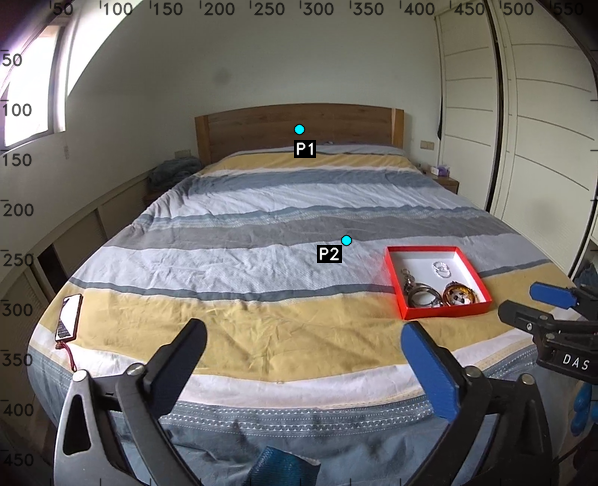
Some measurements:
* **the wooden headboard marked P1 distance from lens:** 174.2 centimeters
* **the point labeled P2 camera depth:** 61.4 centimeters
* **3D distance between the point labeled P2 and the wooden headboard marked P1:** 152.2 centimeters
